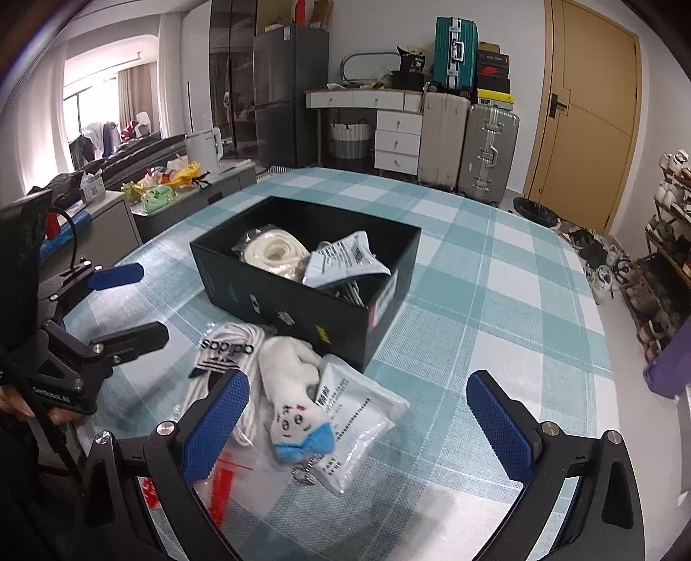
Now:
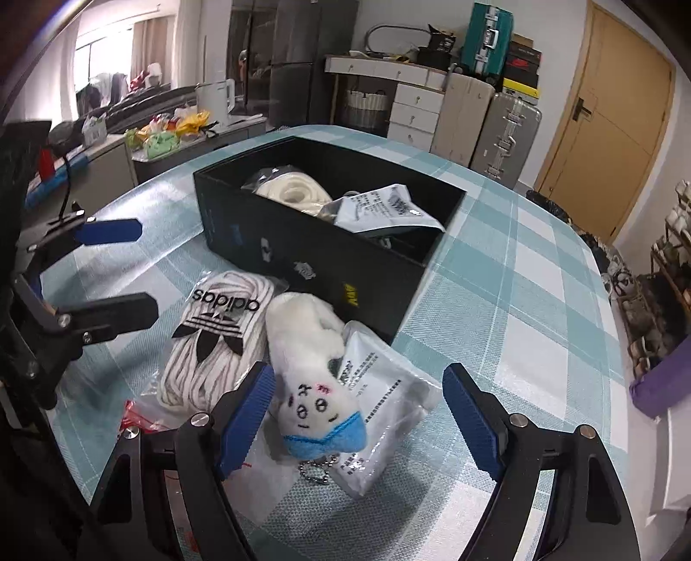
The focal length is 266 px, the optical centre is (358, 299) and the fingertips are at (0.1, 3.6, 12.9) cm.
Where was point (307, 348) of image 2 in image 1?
[289, 378]
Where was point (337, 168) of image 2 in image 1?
[309, 221]
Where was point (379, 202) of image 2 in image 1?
[344, 251]
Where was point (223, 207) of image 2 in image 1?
[218, 271]
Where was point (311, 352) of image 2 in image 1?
[292, 381]
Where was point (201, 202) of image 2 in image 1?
[199, 265]
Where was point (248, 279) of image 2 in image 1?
[244, 328]
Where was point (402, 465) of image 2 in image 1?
[376, 468]
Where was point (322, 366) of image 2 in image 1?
[300, 391]
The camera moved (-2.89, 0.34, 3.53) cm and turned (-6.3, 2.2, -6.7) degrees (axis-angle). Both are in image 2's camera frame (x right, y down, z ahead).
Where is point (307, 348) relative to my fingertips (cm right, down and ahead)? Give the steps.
In image 1: (289, 378)
Lens distortion: too large to triangulate
Estimated depth ~ 12.0 cm
Right of the camera = (x - centre x) * depth / focal length = (307 - 358) * 12.0 / 266 = -2.3 cm
Down from the camera = (y - centre y) * depth / focal length = (348 - 299) * 12.0 / 266 = 2.2 cm
From the fingertips = (right, down, depth) - fingertips = (-2.3, 2.2, 12.0) - (0.1, 3.6, 12.9) = (-2.4, -1.4, -0.9) cm
Between the fingers? maybe
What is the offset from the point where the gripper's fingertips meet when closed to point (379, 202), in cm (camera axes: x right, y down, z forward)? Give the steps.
In image 1: (344, 251)
Lens distortion: small
Without the rotation = (344, 251) rotated by (6.3, -2.2, 6.7) degrees = (341, 218)
Parallax in x = 341 - 379 = -38 px
Pixels from centre = 341 - 358 = -17 px
Depth = (focal length * move right - pixels from centre * move ahead) / parallax = (266 * (-2.89) - (-17) * 3.53) / (-38) = (-768.74 - (-60.01)) / (-38) = -708.73 / (-38) = 18.7 cm
Right of the camera ~ 1.5 cm
Down from the camera ~ -7.2 cm
From the fingertips = (right, down, depth) - fingertips = (1.5, -7.2, 18.7) - (0.1, 3.6, 12.9) = (1.4, -10.8, 5.8) cm
Between the fingers? no
